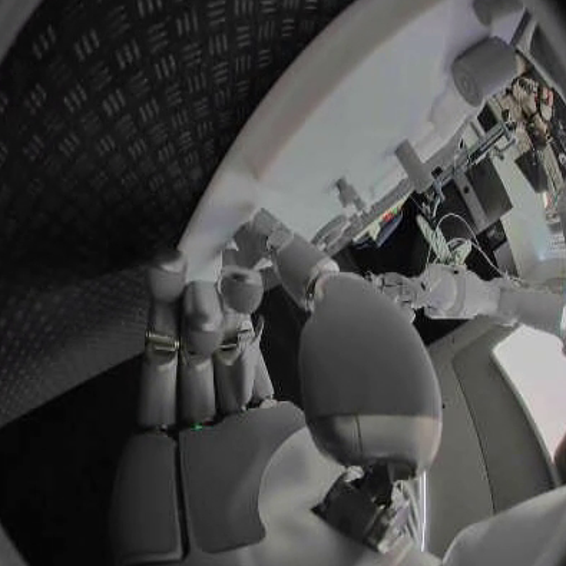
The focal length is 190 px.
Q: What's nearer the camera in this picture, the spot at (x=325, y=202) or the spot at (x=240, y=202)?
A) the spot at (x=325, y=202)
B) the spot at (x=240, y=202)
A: B
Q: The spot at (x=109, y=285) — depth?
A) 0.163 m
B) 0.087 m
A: B
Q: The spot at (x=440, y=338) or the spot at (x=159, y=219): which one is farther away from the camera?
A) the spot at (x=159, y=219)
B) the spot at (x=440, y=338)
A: B
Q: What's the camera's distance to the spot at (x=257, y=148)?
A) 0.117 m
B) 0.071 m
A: B
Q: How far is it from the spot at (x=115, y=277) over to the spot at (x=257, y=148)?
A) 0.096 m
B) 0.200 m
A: A
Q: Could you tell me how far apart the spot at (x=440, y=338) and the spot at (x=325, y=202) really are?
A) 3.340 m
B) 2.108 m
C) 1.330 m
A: A
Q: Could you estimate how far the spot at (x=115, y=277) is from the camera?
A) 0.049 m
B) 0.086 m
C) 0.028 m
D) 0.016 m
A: B
